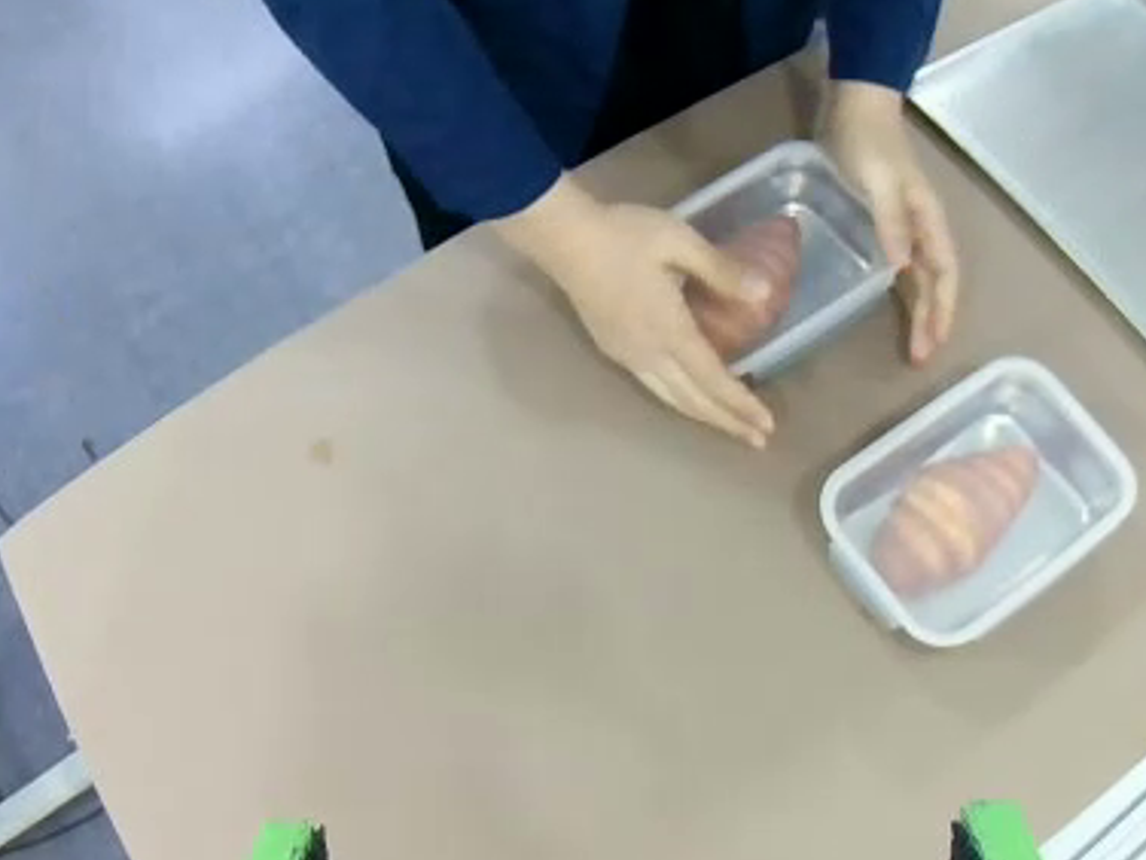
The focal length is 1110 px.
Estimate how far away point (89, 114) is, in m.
2.028
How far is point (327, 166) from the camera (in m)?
1.935
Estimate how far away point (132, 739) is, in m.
0.694
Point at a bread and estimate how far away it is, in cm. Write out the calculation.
Pixel: (952, 516)
Edge pixels: (918, 474), (993, 550)
Apparent size = sqrt((993 - 918)^2 + (550 - 474)^2) = 107 px
True size ≈ 7.0 cm
Depth = focal length * true size / apparent size = 1110 * 7.0 / 107 = 72.6 cm
